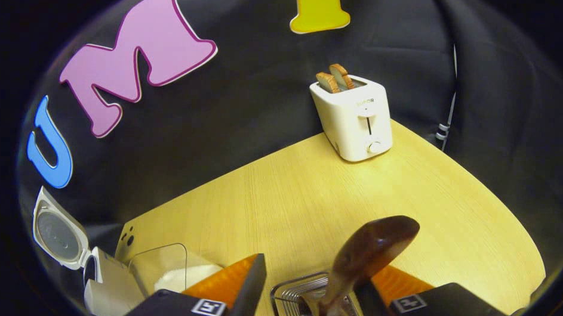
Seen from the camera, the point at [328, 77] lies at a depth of 36.0 cm.
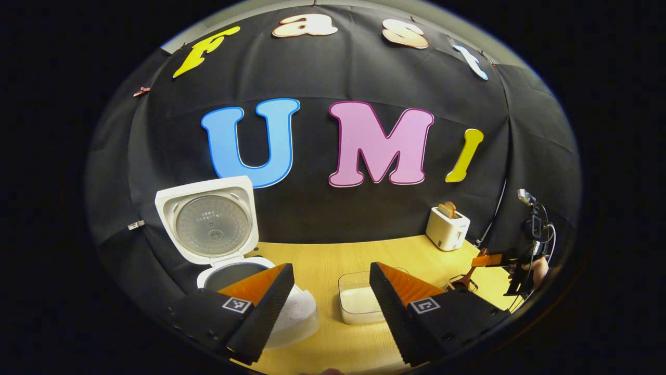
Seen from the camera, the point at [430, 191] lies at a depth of 56.7 cm.
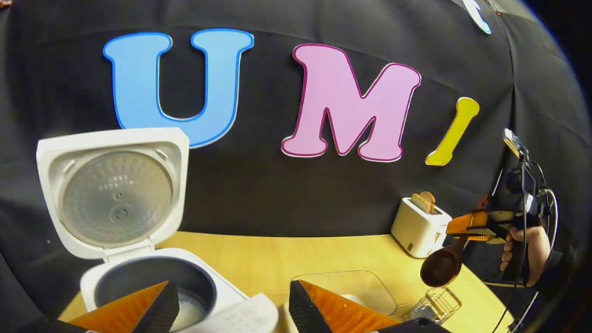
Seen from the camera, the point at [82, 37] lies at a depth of 30.9 cm.
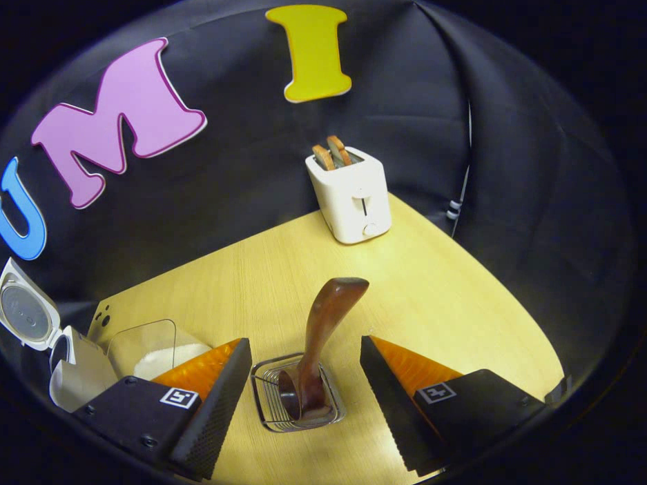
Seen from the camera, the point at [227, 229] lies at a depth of 51.9 cm.
